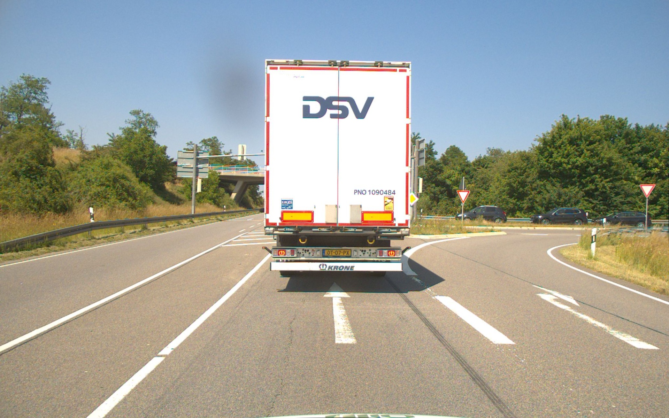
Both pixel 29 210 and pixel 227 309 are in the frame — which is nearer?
pixel 227 309

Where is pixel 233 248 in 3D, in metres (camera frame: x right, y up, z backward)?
(-3.71, -1.41, -19.65)

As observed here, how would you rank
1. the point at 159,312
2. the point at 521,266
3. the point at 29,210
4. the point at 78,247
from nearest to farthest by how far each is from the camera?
the point at 159,312 < the point at 521,266 < the point at 78,247 < the point at 29,210

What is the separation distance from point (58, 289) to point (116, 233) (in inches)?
635

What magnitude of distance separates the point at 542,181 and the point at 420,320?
5267 cm

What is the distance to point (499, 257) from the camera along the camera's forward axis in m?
18.0

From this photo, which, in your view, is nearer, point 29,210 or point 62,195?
point 29,210

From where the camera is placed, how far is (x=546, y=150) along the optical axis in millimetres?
56362

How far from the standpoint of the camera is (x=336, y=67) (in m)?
9.78

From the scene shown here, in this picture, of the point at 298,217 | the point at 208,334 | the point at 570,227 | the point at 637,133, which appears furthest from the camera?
the point at 637,133

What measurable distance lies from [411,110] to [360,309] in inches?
142

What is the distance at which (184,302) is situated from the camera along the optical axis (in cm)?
890

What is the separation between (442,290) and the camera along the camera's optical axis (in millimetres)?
10383

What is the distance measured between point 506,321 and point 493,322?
0.17 metres

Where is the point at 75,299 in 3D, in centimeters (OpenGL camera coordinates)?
(-430, -146, -915)

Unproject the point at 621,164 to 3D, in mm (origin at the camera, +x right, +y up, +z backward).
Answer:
(27263, 3797, -54588)

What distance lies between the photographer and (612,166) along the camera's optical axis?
5269cm

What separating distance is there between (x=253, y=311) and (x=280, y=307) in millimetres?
651

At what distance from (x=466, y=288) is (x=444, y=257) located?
6.41 meters

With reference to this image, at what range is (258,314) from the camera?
8021mm

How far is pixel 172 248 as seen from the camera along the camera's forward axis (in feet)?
65.3

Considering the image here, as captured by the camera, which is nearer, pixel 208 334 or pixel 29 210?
pixel 208 334

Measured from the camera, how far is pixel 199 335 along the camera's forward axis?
658 centimetres
